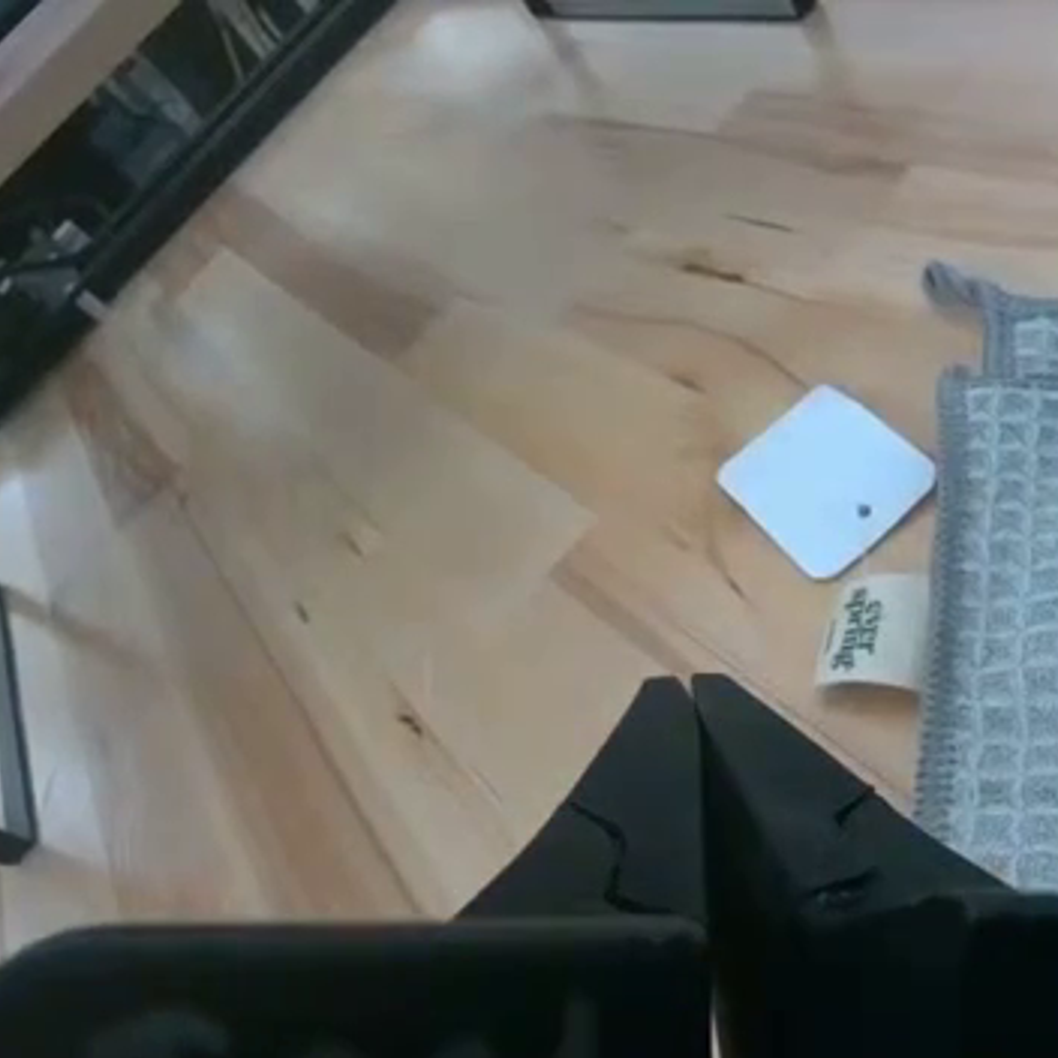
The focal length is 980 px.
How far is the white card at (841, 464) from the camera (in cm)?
22.0
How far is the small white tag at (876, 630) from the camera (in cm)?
18.8
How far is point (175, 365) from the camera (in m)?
0.510
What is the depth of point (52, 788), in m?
0.340
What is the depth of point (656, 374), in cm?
28.0
